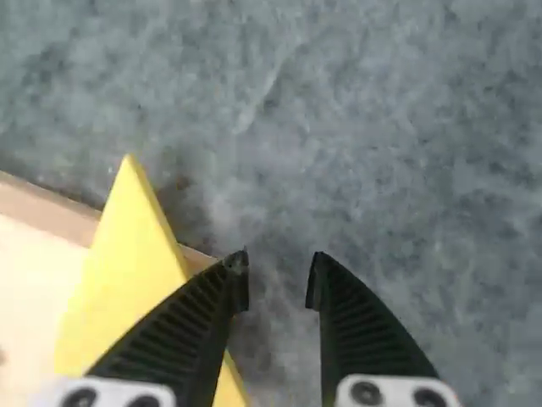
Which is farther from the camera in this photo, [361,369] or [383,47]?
[383,47]

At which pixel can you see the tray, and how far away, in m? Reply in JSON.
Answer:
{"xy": [41, 212], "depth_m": 0.120}

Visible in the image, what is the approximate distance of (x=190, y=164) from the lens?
125mm

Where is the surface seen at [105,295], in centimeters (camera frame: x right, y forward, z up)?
(-5.1, 12.1, -3.0)

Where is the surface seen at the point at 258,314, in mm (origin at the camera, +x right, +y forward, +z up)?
(-3, 137, -41)

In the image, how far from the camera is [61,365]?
0.131m

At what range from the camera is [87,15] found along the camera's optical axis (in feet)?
0.381

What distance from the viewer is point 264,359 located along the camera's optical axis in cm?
14.0

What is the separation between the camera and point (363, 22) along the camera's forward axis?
0.120 m

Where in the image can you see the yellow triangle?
(136, 253)

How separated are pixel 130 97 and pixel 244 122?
3.6 centimetres

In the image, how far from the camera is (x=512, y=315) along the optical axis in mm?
141

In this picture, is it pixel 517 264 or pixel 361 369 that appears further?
pixel 517 264

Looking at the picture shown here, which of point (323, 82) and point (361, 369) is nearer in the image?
point (361, 369)

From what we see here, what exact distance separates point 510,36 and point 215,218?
11.1cm

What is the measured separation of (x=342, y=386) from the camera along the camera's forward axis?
0.242ft

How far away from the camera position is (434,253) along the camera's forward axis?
135mm

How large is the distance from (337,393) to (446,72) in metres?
0.102

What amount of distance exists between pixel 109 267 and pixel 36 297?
31mm
